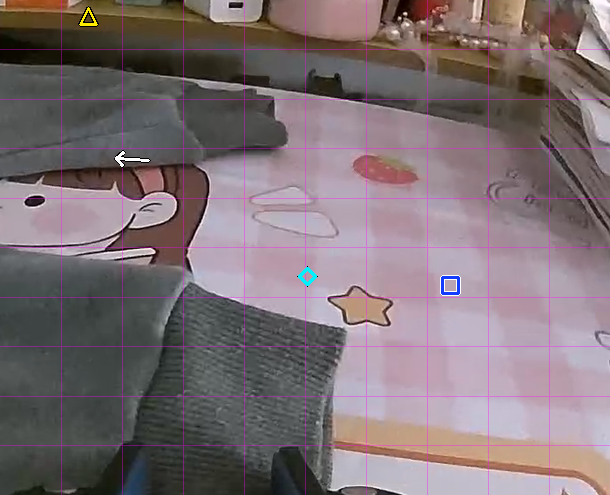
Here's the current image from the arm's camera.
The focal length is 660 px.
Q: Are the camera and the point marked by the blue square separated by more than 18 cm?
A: Yes.
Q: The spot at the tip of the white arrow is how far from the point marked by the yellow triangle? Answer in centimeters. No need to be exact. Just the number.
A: 20
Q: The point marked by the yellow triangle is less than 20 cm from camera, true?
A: No.
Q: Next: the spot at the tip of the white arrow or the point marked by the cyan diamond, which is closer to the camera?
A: point marked by the cyan diamond
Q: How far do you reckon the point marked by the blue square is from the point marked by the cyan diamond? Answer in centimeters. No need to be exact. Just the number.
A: 6
